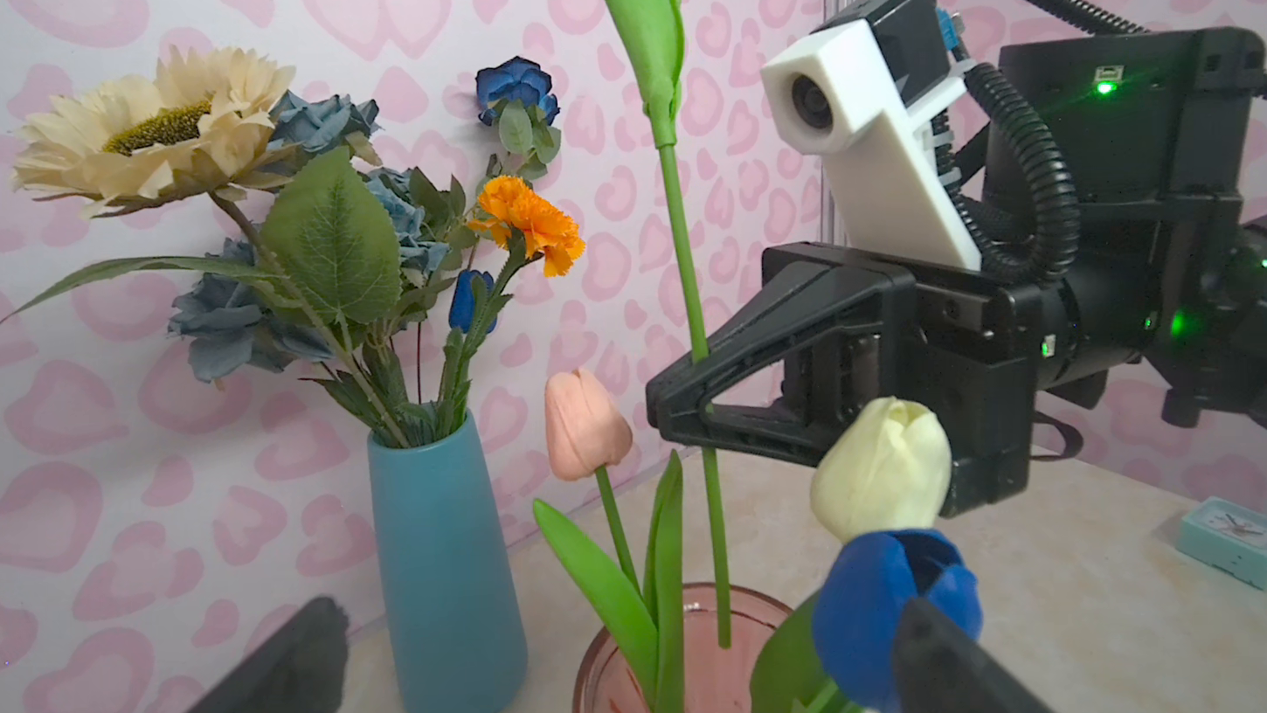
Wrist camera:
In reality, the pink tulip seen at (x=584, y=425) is 3.1 cm wide.
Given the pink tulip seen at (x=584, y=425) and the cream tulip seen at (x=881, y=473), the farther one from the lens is the pink tulip.
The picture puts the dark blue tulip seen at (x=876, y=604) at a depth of 12.8 cm.
